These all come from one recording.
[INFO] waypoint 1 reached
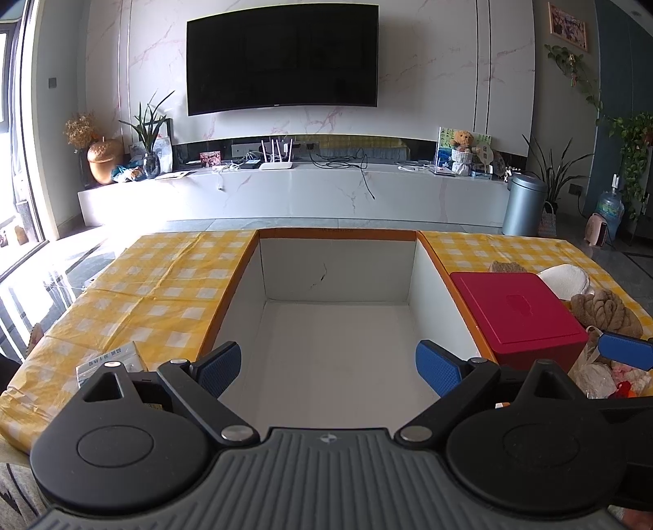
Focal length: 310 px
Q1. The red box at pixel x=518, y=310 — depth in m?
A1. 0.228 m

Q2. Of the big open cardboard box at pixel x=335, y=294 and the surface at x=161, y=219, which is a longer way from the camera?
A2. the surface at x=161, y=219

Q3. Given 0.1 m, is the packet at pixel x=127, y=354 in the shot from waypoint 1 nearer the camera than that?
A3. no

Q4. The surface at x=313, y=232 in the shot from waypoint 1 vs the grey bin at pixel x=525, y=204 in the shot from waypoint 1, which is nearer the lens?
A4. the surface at x=313, y=232 in the shot from waypoint 1

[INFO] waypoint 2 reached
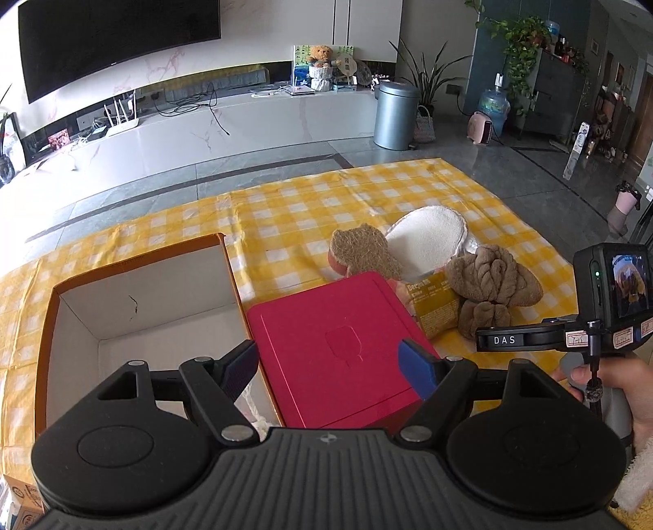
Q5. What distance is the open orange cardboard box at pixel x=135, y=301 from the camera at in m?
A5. 0.288 m

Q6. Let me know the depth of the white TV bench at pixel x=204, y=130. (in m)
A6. 1.369 m

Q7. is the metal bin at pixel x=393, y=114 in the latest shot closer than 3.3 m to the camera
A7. yes

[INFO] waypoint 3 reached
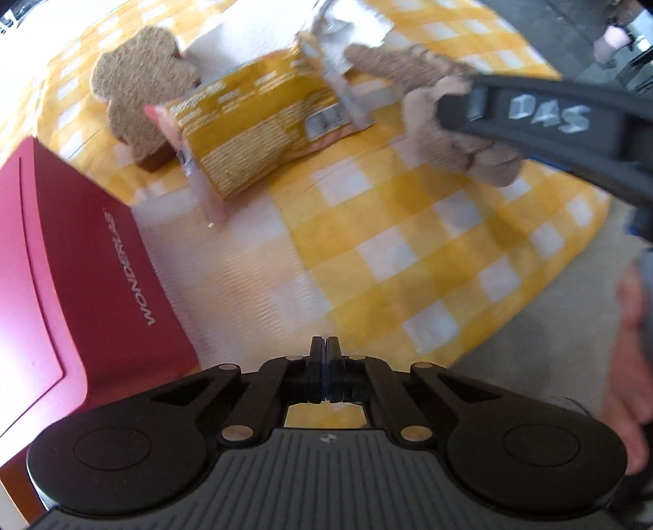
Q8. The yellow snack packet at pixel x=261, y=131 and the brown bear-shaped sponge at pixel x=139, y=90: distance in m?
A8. 0.095 m

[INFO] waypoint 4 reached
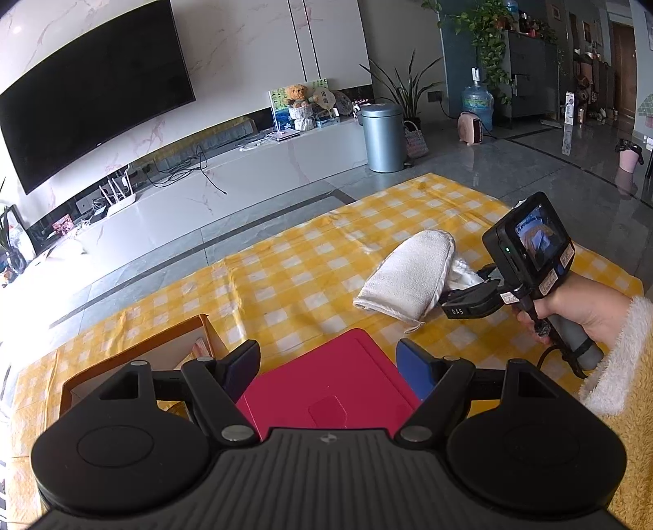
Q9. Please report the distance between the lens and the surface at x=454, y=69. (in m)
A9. 1.903 m

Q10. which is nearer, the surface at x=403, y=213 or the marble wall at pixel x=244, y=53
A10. the surface at x=403, y=213

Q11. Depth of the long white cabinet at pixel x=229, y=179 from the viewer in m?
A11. 1.491 m

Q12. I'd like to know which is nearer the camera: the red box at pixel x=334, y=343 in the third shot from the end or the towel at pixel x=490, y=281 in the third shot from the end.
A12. the red box

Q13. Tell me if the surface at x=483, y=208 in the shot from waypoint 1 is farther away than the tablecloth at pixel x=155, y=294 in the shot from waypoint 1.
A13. yes

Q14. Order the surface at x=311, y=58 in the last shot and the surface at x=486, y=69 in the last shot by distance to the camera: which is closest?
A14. the surface at x=311, y=58 in the last shot

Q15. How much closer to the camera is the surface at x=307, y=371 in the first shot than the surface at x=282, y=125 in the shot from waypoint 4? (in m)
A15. 1.337 m

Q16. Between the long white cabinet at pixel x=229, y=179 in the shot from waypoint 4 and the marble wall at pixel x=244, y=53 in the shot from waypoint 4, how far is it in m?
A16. 0.757 m

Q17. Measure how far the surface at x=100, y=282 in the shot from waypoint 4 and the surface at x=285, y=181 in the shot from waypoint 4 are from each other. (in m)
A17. 1.210 m

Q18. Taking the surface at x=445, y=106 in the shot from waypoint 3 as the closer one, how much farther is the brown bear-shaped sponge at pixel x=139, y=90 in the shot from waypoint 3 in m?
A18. 0.035 m

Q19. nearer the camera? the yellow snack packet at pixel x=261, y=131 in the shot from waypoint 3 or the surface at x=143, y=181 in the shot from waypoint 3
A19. the yellow snack packet at pixel x=261, y=131 in the shot from waypoint 3

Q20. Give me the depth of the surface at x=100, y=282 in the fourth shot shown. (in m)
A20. 1.356 m

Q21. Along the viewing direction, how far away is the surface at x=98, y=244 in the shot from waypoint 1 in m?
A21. 1.563 m

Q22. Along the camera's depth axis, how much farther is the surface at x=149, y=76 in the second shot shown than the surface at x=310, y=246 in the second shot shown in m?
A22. 0.766 m

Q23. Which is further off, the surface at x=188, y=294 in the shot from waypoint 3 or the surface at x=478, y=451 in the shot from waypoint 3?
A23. the surface at x=188, y=294 in the shot from waypoint 3

